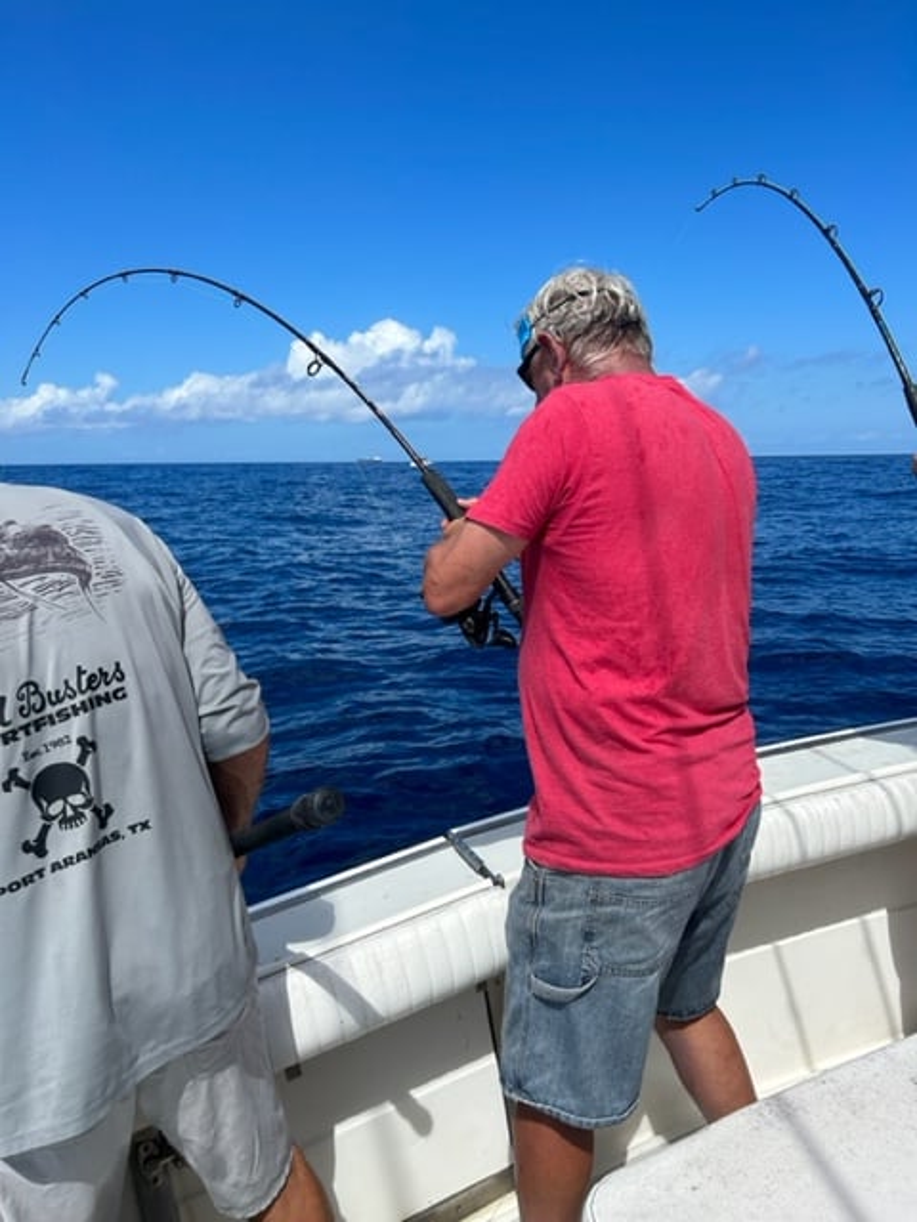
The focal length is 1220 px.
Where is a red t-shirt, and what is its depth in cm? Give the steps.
Position in the image: (633, 623)
Opposite edges: (621, 375), (644, 871)
Size in pixels = √((644 - 621)² + (871 - 375)²) = 497 px
True size ≈ 67.6 cm
Distance = focal length × true size / size in pixels = 1220 × 67.6 / 497 = 165.9 cm
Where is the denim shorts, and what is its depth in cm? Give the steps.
Position in the image: (608, 976)
Opposite edges: (512, 1098), (757, 808)
Size in pixels = √((757 - 512)² + (1098 - 808)²) = 380 px
True size ≈ 53.5 cm
Distance = focal length × true size / size in pixels = 1220 × 53.5 / 380 = 171.8 cm
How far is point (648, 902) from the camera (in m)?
1.70
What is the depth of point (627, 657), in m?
1.65
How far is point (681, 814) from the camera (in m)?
1.69
